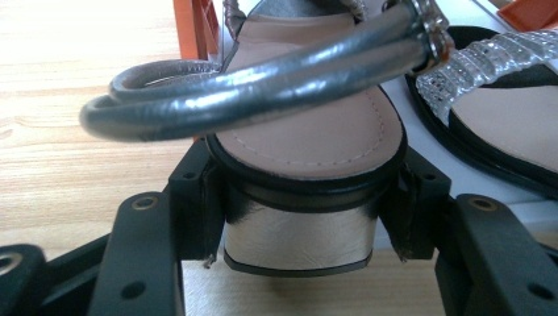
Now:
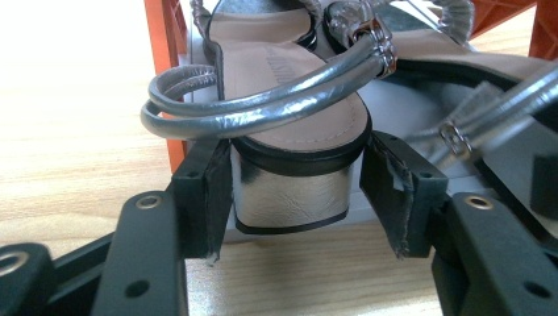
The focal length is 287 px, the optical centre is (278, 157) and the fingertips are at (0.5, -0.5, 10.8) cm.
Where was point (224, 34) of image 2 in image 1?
[255, 35]
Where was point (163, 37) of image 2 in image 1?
[193, 42]
